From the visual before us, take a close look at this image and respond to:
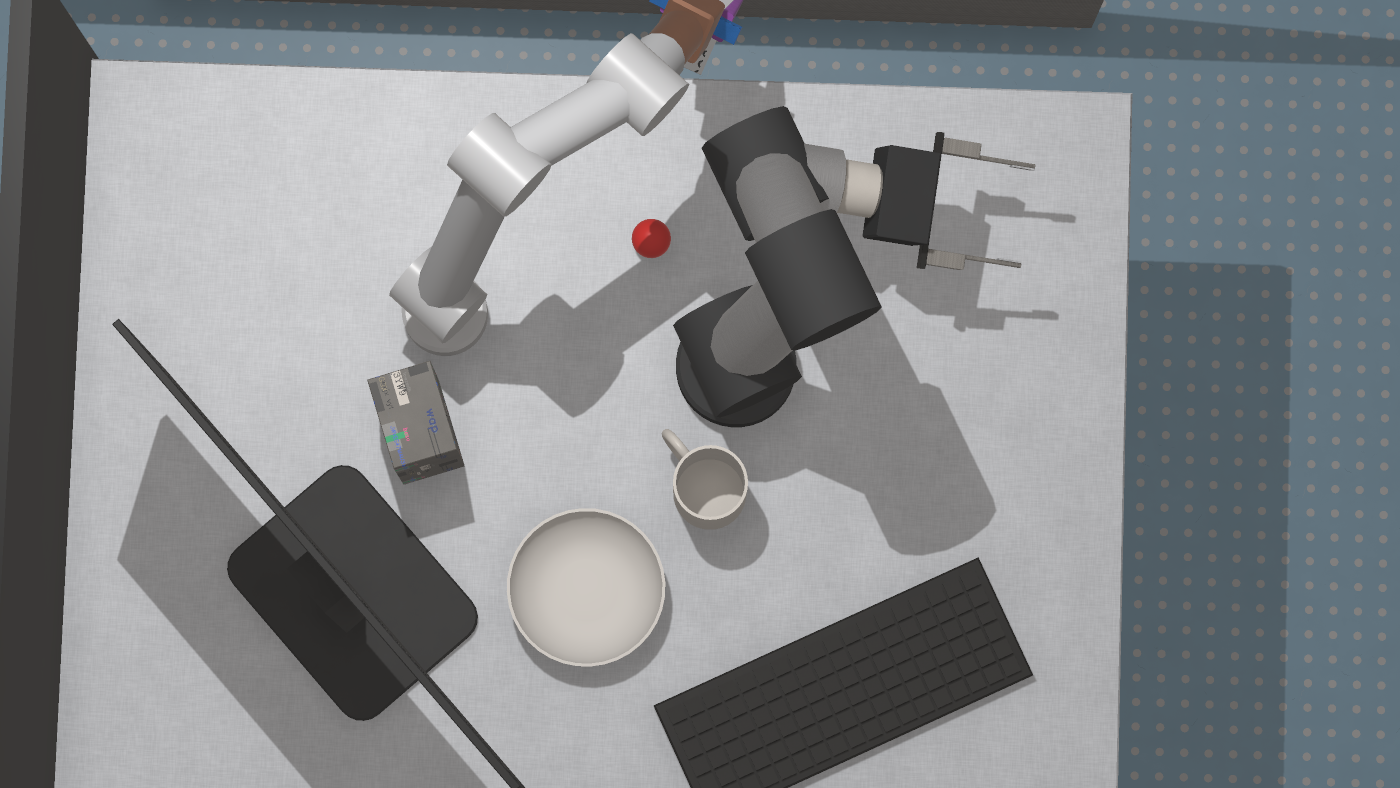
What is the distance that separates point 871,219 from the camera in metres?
4.244

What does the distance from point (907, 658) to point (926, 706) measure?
51 millimetres

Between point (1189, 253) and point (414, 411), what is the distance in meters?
1.169

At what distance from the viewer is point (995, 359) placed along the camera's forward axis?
439.2 centimetres

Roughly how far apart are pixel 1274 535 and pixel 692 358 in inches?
39.68

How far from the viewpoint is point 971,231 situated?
4408 mm

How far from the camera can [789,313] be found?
3978 millimetres

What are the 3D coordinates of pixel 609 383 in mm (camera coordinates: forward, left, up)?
(4388, 91, 11)

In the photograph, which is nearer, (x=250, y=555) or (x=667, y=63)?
(x=667, y=63)

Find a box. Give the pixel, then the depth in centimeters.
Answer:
[415, 422], 422.8 centimeters

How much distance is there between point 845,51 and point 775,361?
95.7 cm

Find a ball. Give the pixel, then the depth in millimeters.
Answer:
[651,238], 4366 millimeters

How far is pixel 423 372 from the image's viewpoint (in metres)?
4.234

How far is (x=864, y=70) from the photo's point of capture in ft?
16.549

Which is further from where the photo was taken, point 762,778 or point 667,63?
point 762,778

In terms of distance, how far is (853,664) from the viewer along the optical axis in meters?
4.339

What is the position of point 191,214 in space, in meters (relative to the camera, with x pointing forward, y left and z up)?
(4.408, 0.516, 0.182)

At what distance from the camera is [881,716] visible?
14.207 ft

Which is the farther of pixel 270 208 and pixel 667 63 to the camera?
pixel 270 208
